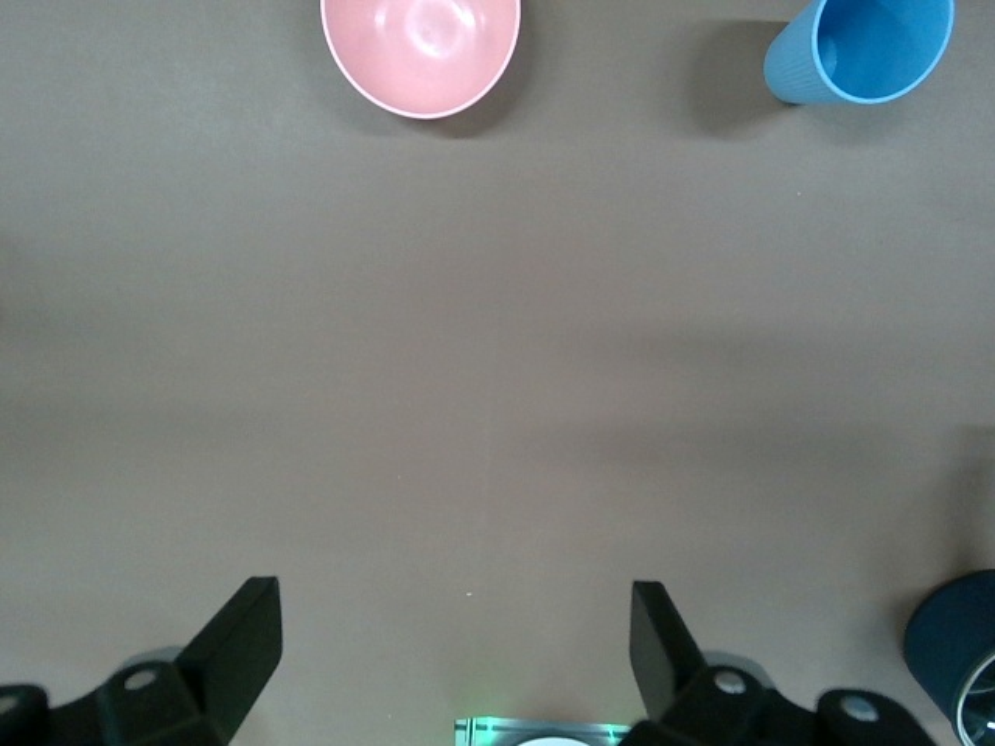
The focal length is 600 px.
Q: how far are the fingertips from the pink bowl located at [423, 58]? I'd put it at 16.3in.
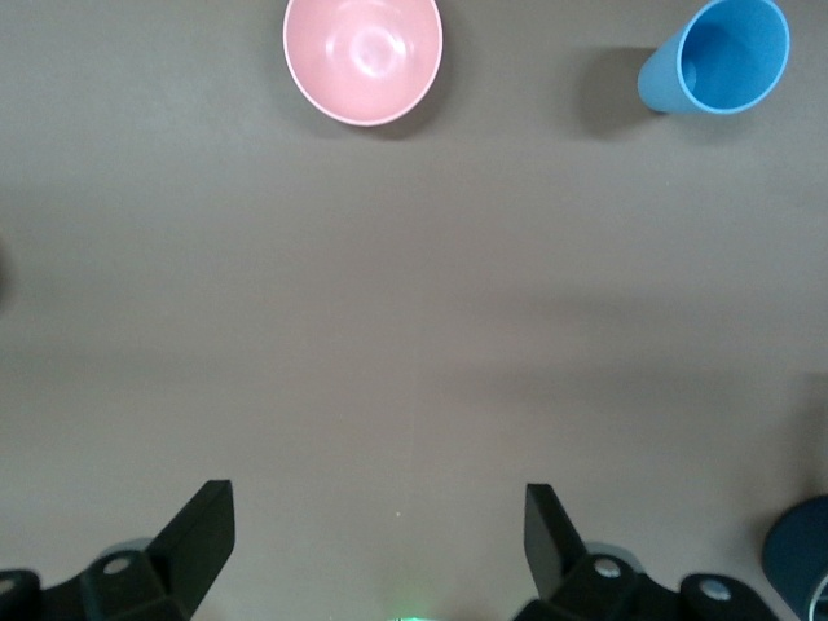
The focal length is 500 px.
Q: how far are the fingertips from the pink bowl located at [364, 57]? I'd put it at 16.6in.
